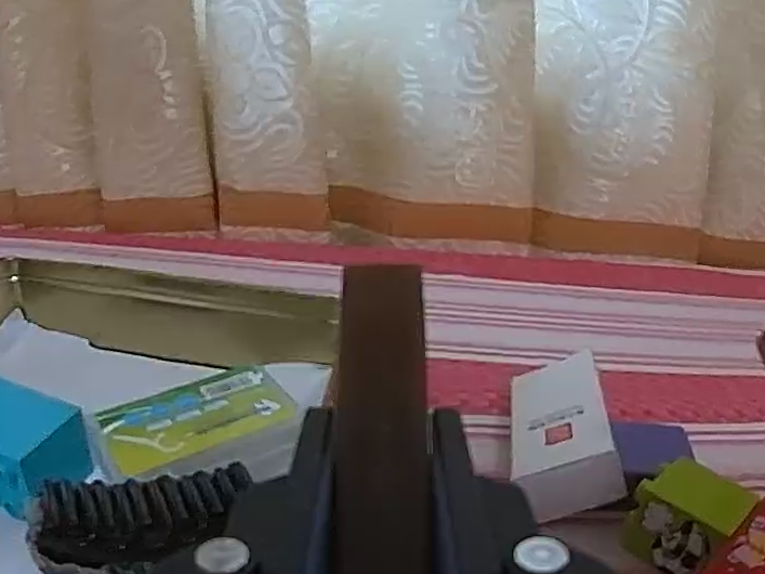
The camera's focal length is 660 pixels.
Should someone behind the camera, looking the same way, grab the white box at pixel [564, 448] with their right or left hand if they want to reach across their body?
left
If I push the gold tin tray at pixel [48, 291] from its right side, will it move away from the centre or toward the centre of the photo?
away from the centre
